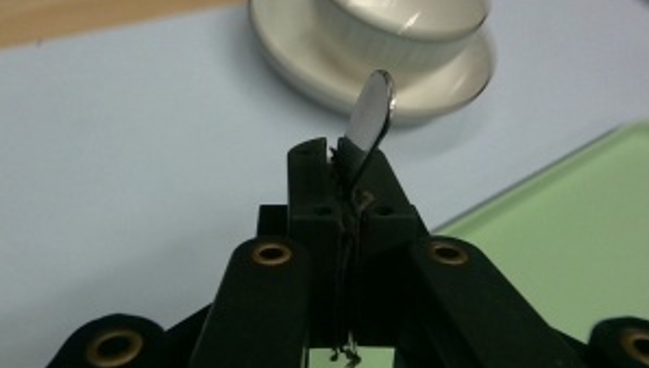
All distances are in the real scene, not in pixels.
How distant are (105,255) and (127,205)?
3.0 centimetres

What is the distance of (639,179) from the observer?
1.174 feet

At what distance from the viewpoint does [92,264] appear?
220 millimetres

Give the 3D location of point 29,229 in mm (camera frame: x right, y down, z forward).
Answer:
(-144, 23, 221)

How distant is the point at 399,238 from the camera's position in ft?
0.28

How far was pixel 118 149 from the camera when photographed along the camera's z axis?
0.26 meters

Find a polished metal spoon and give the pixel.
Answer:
(371, 116)

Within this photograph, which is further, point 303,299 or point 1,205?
point 1,205

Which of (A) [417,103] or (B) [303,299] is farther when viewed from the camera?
(A) [417,103]

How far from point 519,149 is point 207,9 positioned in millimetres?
265

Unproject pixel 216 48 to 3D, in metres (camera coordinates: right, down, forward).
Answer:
(-0.077, -0.096, 0.327)

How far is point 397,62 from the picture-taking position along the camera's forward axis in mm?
286

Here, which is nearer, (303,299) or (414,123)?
(303,299)

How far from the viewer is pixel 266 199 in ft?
0.88

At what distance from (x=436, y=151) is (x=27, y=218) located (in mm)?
247

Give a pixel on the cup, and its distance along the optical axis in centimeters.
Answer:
(395, 1), 34.2 centimeters

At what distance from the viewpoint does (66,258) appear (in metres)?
0.22

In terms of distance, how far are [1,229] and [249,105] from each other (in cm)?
15.6

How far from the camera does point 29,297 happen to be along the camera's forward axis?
0.20 metres
